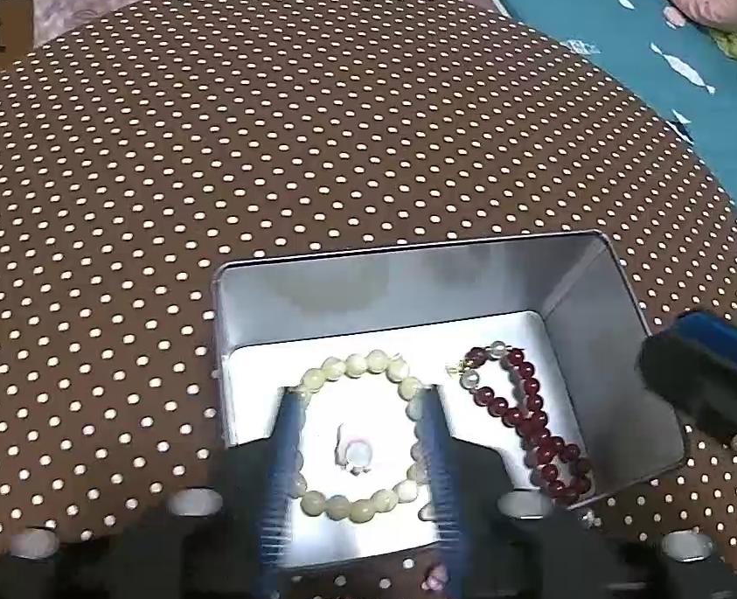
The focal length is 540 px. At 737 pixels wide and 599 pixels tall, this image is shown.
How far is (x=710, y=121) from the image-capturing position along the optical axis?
86.6cm

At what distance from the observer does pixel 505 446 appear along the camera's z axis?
0.216 m

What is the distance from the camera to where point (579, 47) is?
0.899 metres

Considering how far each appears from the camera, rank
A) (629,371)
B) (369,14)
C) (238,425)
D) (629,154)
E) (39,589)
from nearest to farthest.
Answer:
(39,589) < (629,371) < (238,425) < (629,154) < (369,14)

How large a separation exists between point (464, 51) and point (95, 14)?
2.231 feet

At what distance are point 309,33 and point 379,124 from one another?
101 mm

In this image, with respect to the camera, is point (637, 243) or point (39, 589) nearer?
point (39, 589)

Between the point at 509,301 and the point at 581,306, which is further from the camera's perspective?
the point at 509,301

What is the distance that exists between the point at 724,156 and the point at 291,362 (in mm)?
952

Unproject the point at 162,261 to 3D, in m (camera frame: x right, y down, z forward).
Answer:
(-0.096, -0.017, 0.239)

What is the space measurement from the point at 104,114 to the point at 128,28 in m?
0.095

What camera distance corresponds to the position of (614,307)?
0.624 ft

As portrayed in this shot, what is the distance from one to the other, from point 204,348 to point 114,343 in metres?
0.041

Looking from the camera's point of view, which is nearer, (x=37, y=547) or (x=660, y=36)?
(x=37, y=547)

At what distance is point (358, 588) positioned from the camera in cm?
18.5

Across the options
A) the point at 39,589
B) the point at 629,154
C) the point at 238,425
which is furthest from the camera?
the point at 629,154

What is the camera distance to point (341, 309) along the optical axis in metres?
0.207

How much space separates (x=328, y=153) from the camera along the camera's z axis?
28.5cm

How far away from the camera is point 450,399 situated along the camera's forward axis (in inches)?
8.83

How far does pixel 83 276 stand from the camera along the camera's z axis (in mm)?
229

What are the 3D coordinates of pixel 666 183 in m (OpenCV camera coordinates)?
(0.200, -0.075, 0.317)

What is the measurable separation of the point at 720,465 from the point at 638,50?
101.4 cm

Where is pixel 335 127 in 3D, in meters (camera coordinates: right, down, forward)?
(-0.019, -0.098, 0.296)
